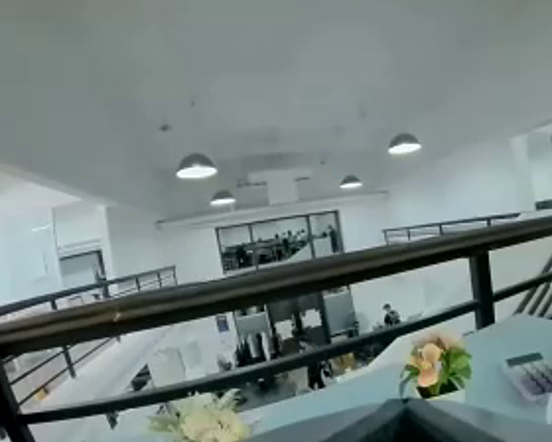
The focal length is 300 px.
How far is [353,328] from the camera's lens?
710.4 cm

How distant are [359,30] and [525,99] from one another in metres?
2.242

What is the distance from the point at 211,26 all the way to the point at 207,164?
158.2cm

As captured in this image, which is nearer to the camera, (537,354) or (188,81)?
(537,354)

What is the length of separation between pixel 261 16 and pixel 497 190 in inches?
155.15

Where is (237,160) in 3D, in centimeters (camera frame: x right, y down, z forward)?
(-80.2, -121.4, 637.4)

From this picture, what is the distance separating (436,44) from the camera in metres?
3.242

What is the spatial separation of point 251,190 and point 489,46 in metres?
5.111

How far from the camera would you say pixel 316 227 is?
21.431 feet

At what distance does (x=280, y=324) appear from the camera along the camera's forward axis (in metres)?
7.336

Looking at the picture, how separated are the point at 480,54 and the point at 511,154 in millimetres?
1548

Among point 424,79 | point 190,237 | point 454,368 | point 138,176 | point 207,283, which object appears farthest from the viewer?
point 190,237

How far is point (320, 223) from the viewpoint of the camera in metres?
6.536

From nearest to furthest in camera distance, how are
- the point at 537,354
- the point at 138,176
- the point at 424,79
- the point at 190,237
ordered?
the point at 537,354
the point at 424,79
the point at 138,176
the point at 190,237

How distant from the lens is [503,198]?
3.548 meters

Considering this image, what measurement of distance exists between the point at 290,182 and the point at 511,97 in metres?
4.436

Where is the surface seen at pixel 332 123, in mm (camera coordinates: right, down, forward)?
(940, -1800, 5356)

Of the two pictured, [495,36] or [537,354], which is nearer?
[537,354]

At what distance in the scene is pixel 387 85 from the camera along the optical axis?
166.62 inches

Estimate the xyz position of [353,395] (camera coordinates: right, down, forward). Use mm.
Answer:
(127, 333, 501)

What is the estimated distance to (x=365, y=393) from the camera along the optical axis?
0.498 meters

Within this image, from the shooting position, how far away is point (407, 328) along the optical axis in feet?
2.334

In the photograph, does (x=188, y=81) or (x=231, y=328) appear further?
(x=231, y=328)
